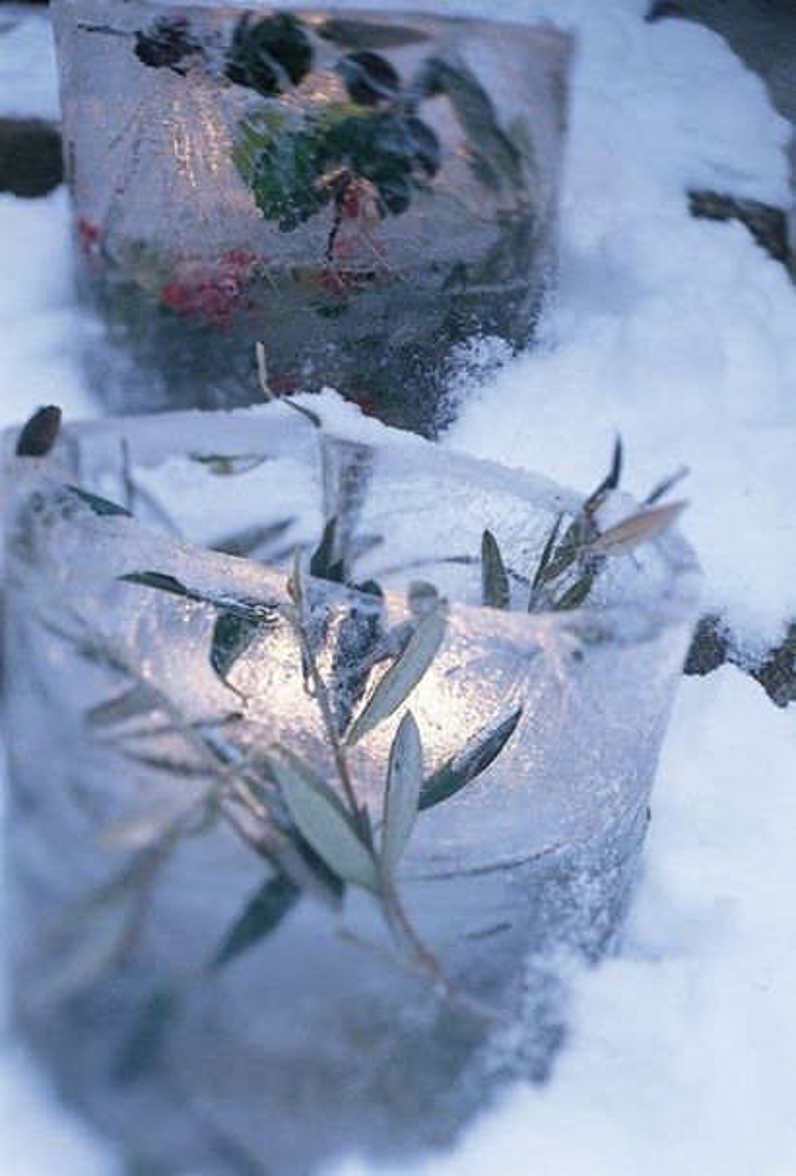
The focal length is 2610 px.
* **the green leaf at (400, 792) depth value (m):** 0.705
* **the leafy sprig at (581, 546) depth estimate (m):** 0.768
* **farther from viewpoint the surface at (701, 885) vs the surface at (119, 561):** surface at (701, 885)
